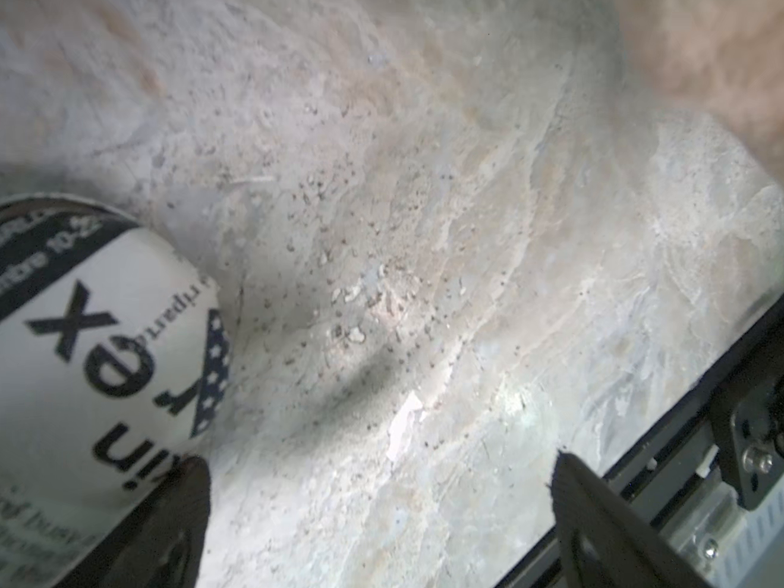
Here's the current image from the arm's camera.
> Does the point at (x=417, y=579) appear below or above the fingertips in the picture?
below
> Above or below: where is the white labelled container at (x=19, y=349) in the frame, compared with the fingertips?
above
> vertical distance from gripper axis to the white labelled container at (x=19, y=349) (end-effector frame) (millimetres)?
up 45 mm
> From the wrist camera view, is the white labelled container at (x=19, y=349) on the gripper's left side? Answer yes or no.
yes
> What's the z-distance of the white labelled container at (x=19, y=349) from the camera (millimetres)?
~63 mm
